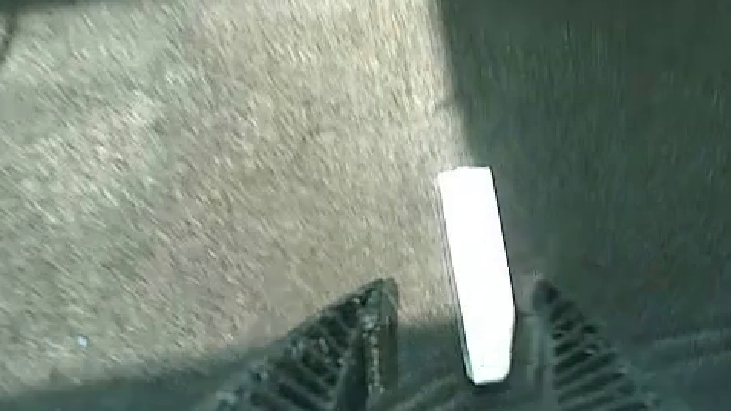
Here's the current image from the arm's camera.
Query: Check the length of the small white rectangular stick at pixel (477, 339).
1. 0.200 m
2. 0.337 m
3. 0.119 m
4. 0.071 m
Result: 4.
Query: From this vantage point, how far off is the small white rectangular stick at pixel (477, 339)?
1. 0.222 m
2. 0.118 m
Result: 1.
Query: Hey, how wide's the small white rectangular stick at pixel (477, 339)?
1. 0.039 m
2. 0.018 m
Result: 2.
